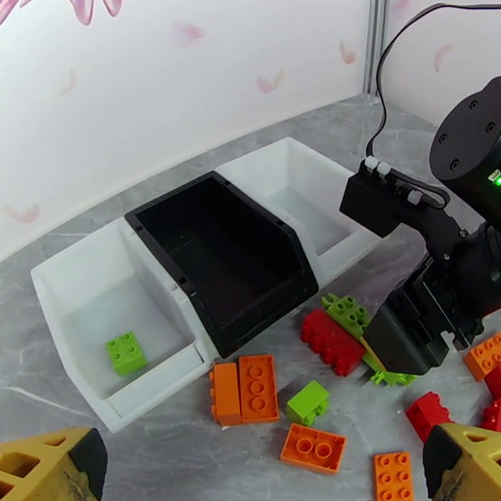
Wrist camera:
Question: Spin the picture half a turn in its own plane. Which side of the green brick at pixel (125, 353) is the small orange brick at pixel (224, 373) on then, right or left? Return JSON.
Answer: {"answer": "left"}

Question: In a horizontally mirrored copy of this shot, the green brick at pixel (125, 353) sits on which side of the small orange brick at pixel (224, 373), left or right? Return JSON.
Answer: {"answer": "right"}

